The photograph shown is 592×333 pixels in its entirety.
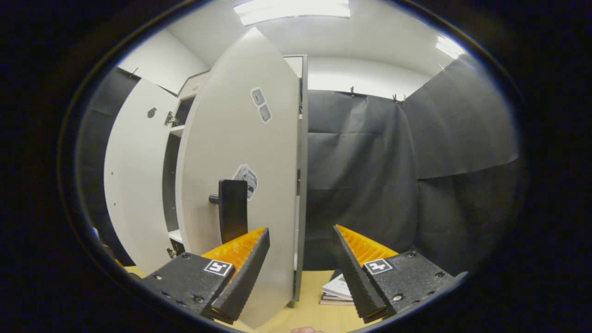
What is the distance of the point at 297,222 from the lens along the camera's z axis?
1.032 feet

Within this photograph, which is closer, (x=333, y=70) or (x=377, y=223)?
(x=377, y=223)

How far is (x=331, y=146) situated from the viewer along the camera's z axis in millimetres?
890

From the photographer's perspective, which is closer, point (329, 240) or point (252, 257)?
point (252, 257)

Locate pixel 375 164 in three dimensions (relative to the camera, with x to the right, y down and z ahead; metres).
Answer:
(0.493, -0.036, 0.836)

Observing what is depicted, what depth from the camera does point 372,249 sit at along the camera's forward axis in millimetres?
86

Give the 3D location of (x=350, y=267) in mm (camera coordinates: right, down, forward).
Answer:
(37, 76, 76)

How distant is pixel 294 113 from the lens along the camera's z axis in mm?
321

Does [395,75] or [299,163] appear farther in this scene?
[395,75]

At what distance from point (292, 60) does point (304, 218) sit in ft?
1.866

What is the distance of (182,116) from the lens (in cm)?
42.8

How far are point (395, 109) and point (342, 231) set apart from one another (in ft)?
3.782

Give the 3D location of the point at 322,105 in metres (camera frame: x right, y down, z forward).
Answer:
(0.179, -0.508, 0.931)

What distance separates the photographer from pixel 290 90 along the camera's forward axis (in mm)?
303

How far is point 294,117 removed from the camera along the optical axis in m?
0.318

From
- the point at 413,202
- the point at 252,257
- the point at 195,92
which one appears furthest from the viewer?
the point at 413,202

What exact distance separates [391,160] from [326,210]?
0.550 metres

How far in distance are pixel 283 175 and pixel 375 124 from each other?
88.7 cm

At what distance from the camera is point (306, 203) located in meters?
0.871

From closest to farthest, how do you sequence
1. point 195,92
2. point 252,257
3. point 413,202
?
point 252,257 < point 195,92 < point 413,202

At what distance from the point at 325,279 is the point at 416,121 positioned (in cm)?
125.3

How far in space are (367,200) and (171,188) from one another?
40.08 inches

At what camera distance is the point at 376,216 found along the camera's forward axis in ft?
2.631
